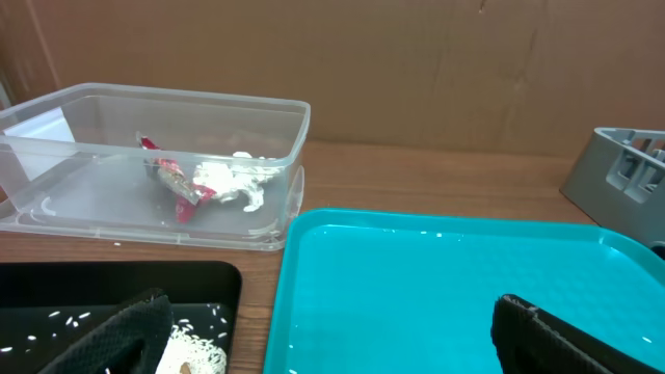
To grab the teal tray @ (396,279), do I steer left or right?
My answer: right.

To grab the shallow black rectangular tray @ (75,289), do I steer left or right?
My answer: left.

What forward distance along the approach axis separates the fingertips from the teal tray @ (396,279)?
The teal tray @ (396,279) is 18.6 cm ahead.

Would moving the gripper 24 cm in its pointing direction leave it still before the shallow black rectangular tray @ (75,289)? (yes/no)
no

